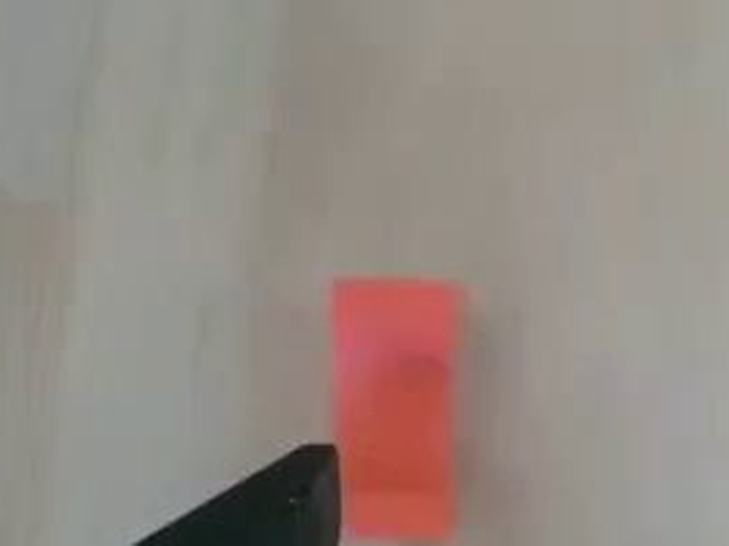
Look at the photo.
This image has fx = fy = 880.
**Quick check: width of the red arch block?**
28 millimeters.

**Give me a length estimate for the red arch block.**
62 millimeters.

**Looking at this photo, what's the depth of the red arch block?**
208 millimeters.

